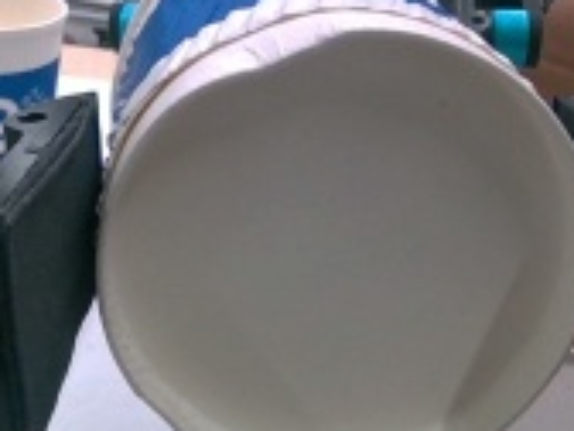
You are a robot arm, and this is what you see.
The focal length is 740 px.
Q: Looking at this photo, what's the depth of the spot at (346, 111)?
A) 14 cm
B) 8 cm
A: B
Q: From where this photo was taken, how far away is the spot at (548, 299)?
A) 6 cm
B) 9 cm
A: B
Q: Checking: how far is the spot at (544, 299) from my camera right now?
A) 13 cm
B) 6 cm
C) 9 cm
A: C
Q: I want to know how far the spot at (439, 425) is from the camera.
A) 2 cm
B) 1 cm
C) 5 cm
D) 10 cm
A: D
